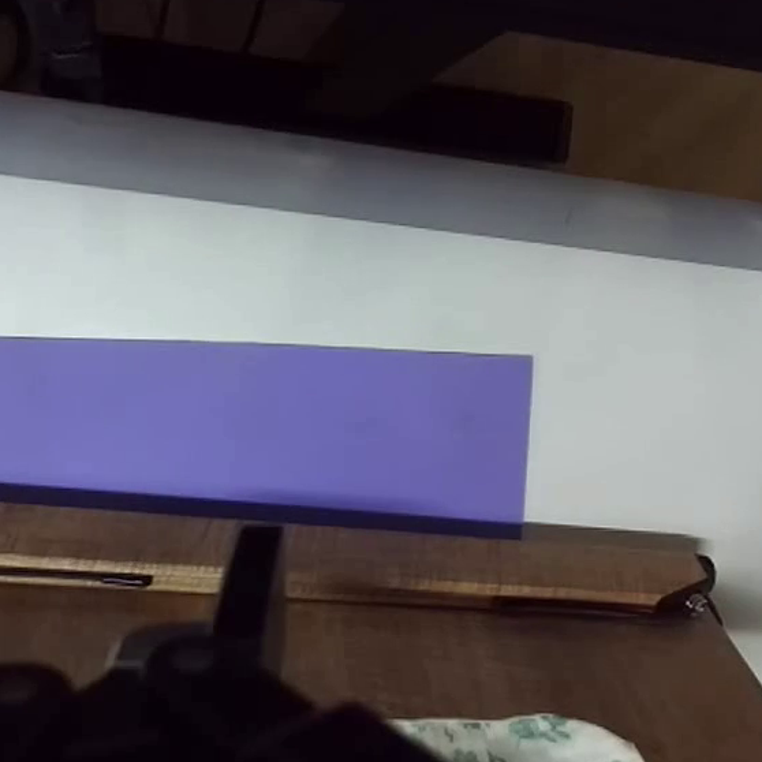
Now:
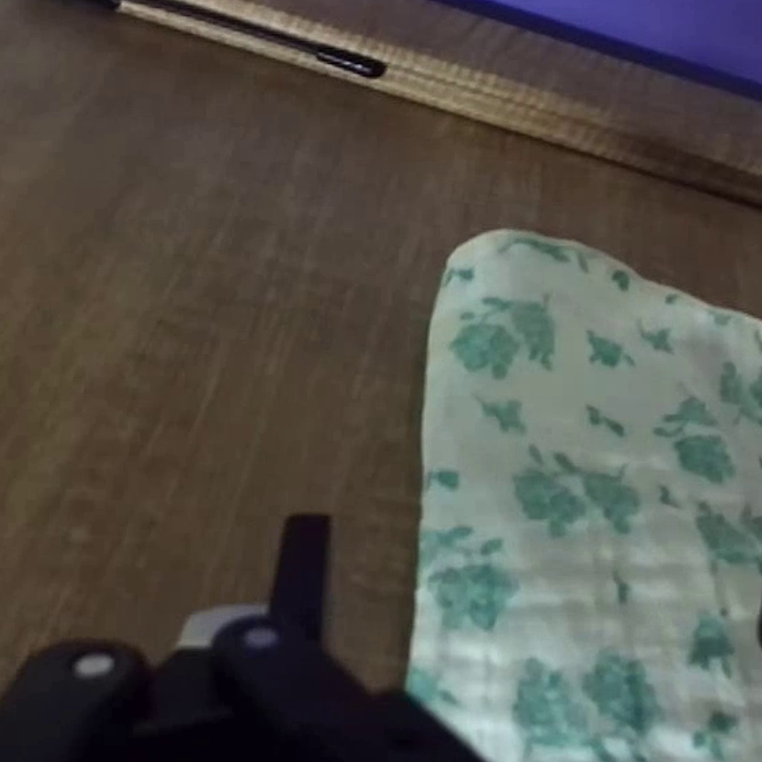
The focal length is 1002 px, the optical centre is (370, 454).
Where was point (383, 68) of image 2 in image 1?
[151, 578]
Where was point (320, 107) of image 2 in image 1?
[112, 619]
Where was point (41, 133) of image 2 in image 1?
out of view
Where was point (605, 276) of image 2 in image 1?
hidden
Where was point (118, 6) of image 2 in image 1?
out of view
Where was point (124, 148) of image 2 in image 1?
out of view
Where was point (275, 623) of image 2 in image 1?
on the gripper
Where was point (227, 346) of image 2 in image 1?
out of view
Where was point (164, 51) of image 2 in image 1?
out of view
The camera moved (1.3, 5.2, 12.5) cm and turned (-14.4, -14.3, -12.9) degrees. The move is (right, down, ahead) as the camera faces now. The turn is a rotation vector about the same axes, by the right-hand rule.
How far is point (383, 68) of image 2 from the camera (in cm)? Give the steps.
In image 1: (151, 578)
Lens distortion: small
With the camera's turn undone = (151, 578) rotated by (14.4, 14.3, 12.9) degrees = (410, 302)
Shift in y = 302 - 68 = 234 px
Pixels from centre = 302 - 454 = -152 px
Depth = (focal length * move down - pixels from centre * move ahead) / shift = (1002 * 5.2 - (-152) * 12.5) / 234 = (5210.4 - (-1900)) / 234 = 7110.4 / 234 = 30.4 cm
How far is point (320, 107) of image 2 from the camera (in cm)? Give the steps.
In image 1: (112, 619)
Lens distortion: small
With the camera's turn undone = (112, 619) rotated by (14.4, 14.3, 12.9) degrees = (366, 333)
Shift in y = 333 - 107 = 226 px
Pixels from centre = 333 - 454 = -121 px
Depth = (focal length * move down - pixels from centre * move ahead) / shift = (1002 * 5.2 - (-121) * 12.5) / 226 = (5210.4 - (-1512.5)) / 226 = 6722.9 / 226 = 29.7 cm
